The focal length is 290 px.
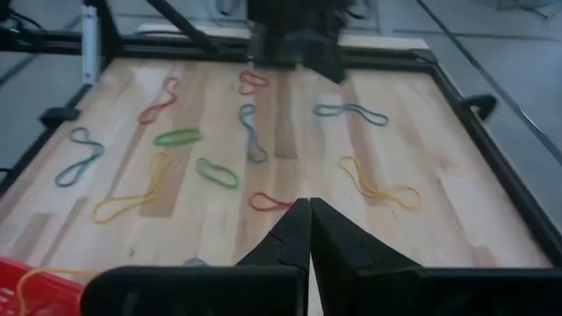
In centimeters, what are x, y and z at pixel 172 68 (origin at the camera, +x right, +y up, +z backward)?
(-23.8, 19.8, -61.9)

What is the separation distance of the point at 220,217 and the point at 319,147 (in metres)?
0.199

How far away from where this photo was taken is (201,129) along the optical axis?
0.494 metres

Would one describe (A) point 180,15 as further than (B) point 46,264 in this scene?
Yes

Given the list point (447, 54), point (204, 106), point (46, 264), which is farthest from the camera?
point (447, 54)

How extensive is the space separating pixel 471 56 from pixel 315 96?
109.56 inches

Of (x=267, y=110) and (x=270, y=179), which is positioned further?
(x=267, y=110)

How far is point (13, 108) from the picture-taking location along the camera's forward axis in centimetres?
50.5

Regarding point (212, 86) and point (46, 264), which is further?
point (212, 86)

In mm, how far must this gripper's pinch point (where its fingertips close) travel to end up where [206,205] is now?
309

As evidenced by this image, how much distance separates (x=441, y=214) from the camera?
0.401m

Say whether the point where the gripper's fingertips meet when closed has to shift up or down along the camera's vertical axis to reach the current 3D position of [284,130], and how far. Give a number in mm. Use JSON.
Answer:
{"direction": "up", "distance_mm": 70}

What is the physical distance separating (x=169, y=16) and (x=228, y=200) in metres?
0.423

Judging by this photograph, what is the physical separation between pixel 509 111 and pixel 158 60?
244.1 centimetres

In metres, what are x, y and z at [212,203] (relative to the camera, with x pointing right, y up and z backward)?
(-0.096, -0.060, -0.396)

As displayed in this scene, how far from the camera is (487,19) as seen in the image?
10.538 feet

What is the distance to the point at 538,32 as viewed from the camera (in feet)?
9.935

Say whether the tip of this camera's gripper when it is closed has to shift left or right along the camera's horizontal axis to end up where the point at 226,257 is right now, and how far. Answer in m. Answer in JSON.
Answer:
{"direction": "left", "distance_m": 0.077}

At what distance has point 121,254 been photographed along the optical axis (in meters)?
0.341

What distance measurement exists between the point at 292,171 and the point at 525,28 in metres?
4.007

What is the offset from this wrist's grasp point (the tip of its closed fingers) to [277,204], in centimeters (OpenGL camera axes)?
(-1.6, -4.4, -29.1)

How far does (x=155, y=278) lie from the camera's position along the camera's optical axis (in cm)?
3.5

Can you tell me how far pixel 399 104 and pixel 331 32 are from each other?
8.47 inches

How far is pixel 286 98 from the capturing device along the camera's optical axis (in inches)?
22.40

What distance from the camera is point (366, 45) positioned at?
0.716 m

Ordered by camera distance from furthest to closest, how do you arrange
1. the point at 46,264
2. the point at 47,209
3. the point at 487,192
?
the point at 487,192
the point at 47,209
the point at 46,264

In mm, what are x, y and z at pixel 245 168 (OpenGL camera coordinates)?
(-56, -13, -441)
